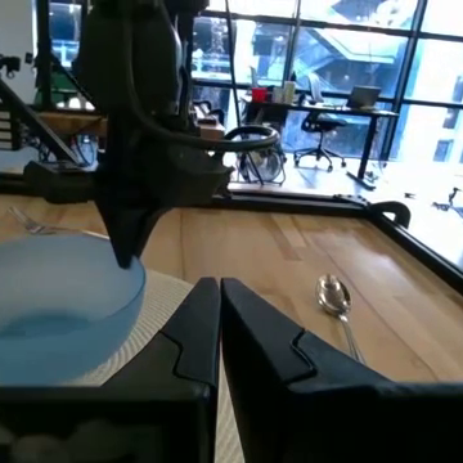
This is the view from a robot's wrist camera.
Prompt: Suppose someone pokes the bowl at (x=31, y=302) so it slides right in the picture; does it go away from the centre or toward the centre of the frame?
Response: toward the centre

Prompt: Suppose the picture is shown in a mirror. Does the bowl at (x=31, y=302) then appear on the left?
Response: no

